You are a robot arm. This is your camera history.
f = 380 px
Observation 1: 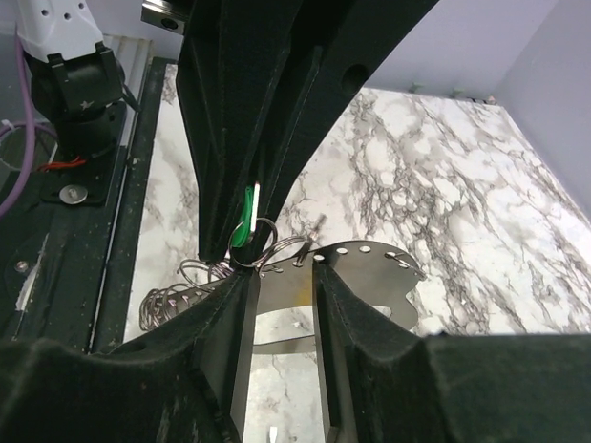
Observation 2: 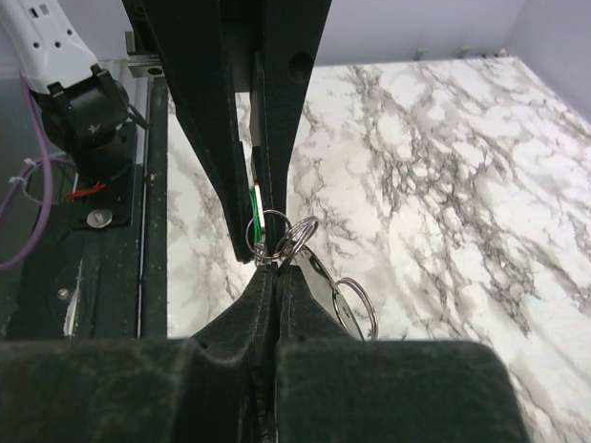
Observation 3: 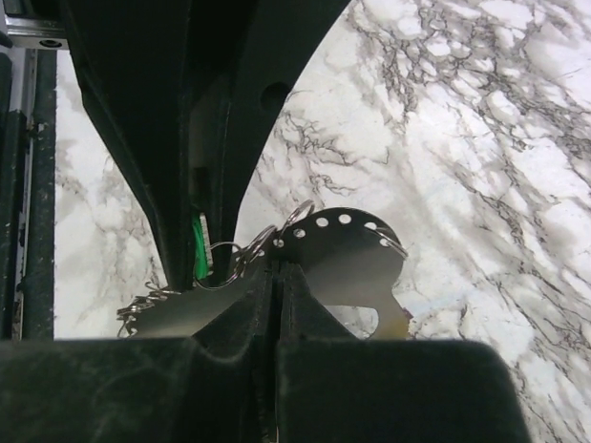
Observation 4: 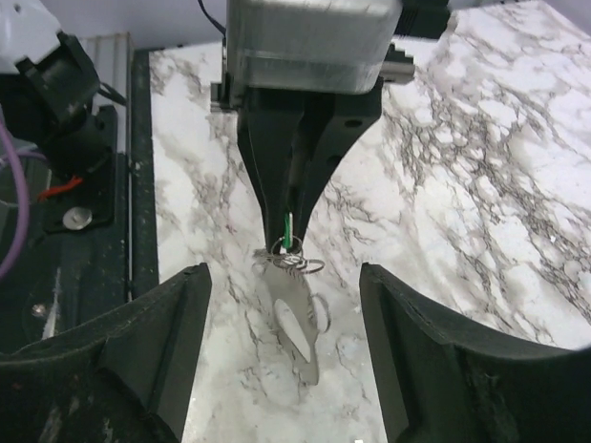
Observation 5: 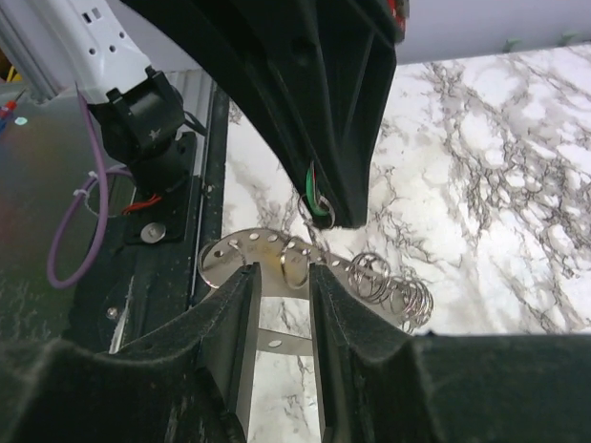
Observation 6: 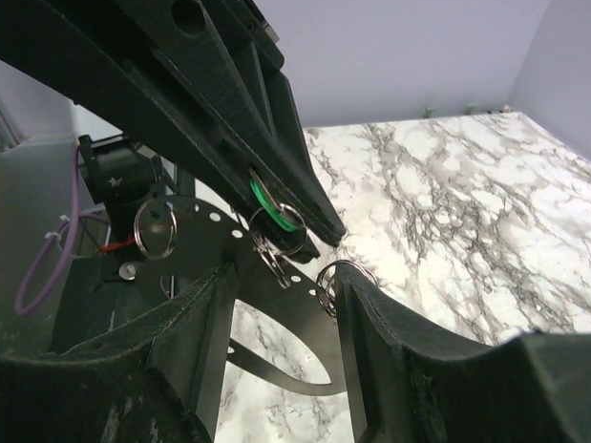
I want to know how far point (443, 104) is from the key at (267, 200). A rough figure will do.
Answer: 85 cm.
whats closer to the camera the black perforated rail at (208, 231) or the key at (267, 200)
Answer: The key.
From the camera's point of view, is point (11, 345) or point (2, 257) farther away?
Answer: Point (2, 257).
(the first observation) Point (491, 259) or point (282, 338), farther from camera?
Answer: Point (491, 259).
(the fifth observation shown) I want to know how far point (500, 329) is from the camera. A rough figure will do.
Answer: 34 cm.
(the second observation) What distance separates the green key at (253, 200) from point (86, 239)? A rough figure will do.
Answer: 39 cm.
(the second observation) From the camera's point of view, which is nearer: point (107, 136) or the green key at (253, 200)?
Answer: The green key at (253, 200).
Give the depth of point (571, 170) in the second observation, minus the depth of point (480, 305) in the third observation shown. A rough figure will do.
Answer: 34 cm.
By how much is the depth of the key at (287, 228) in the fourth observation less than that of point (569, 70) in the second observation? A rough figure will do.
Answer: 47 cm.
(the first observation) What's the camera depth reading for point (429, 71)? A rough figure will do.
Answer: 80 cm.
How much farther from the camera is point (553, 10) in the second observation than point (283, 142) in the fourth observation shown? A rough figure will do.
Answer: 53 cm.
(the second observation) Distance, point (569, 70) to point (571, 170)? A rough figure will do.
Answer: 25 cm.
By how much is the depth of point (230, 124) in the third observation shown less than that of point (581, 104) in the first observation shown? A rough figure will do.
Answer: 57 cm.
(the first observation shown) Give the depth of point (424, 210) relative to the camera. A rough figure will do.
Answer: 56 cm.
